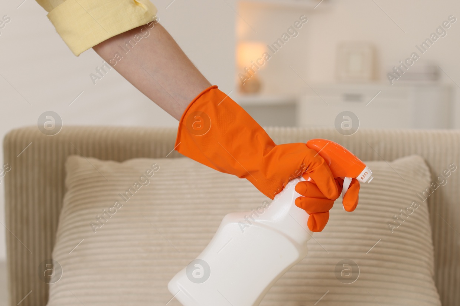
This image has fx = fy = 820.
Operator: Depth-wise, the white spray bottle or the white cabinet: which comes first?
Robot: The white spray bottle.
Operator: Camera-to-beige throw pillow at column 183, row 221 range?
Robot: 128.2 cm.
